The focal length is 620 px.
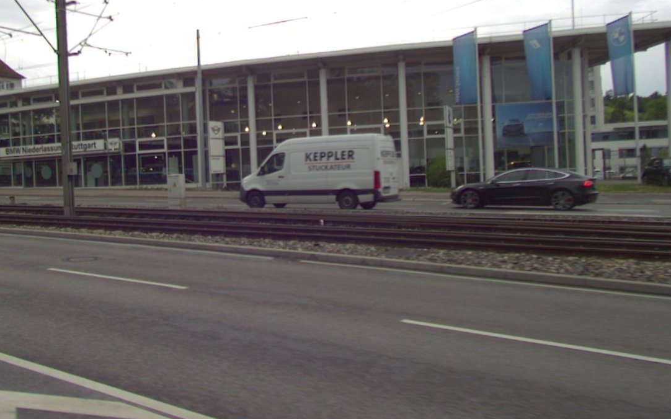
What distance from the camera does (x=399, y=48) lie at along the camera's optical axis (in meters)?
39.8

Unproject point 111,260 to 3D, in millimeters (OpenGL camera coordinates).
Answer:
(-4004, -904, -10649)

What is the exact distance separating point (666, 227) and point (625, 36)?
21.6m

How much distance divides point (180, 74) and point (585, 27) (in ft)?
85.1

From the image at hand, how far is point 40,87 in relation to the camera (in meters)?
45.9

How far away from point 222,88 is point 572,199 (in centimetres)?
2883

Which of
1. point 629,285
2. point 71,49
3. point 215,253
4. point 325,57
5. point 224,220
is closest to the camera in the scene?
point 629,285

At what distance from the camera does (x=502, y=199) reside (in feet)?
73.5

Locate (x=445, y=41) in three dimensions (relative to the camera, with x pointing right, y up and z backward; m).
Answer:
(6.70, 10.16, -39.63)

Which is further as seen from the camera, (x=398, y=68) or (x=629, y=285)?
(x=398, y=68)

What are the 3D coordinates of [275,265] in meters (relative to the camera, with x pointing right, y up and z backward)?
(-1.03, -0.91, -10.38)

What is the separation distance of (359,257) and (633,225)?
22.8 feet

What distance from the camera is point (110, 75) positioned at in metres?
43.9

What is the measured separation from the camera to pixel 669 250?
11.6 m

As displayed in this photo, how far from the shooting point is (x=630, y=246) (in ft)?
38.9

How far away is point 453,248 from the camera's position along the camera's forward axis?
469 inches

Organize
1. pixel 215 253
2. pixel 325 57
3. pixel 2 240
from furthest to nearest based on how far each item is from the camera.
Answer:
pixel 325 57 > pixel 2 240 > pixel 215 253

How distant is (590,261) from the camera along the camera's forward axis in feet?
34.4

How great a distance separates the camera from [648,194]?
2884 cm

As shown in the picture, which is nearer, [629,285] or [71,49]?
[629,285]

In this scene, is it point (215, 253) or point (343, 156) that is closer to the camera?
point (215, 253)

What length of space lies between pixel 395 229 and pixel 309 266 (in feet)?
18.3

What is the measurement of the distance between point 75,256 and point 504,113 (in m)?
34.5
